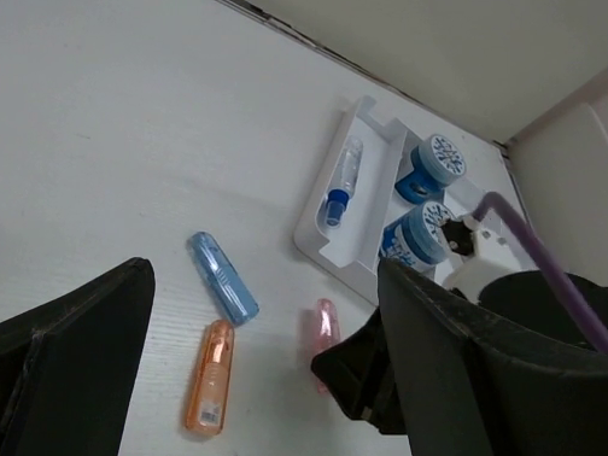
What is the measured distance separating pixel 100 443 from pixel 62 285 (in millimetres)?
244

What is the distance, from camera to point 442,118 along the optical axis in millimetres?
846

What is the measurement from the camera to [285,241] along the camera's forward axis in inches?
18.20

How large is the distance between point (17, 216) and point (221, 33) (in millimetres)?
341

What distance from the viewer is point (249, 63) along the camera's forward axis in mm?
559

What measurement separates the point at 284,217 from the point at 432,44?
1.395 ft

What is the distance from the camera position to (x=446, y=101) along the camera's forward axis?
829 mm

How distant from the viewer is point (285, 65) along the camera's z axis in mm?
602

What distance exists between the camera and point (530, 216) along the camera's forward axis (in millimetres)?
884

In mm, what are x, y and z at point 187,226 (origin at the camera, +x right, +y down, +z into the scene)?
(-100, -2, 402)

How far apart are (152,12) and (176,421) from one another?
1.363 ft

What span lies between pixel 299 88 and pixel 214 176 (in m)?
0.21

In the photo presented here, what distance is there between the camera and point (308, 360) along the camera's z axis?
1.360 ft

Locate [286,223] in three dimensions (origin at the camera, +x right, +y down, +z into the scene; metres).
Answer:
(-0.018, -0.004, 0.475)

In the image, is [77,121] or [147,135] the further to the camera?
[147,135]

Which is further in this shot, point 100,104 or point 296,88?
point 296,88

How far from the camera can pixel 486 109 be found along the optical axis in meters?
0.85

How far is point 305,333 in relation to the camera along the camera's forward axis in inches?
16.75

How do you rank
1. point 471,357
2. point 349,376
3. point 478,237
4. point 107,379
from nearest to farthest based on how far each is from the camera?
point 471,357 < point 107,379 < point 478,237 < point 349,376

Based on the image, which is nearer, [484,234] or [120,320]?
[120,320]

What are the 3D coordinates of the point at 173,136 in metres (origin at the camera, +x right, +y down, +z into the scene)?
(-0.123, -0.086, 0.436)

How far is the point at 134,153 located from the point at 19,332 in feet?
1.12

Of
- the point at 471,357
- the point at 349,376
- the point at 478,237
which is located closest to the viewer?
the point at 471,357
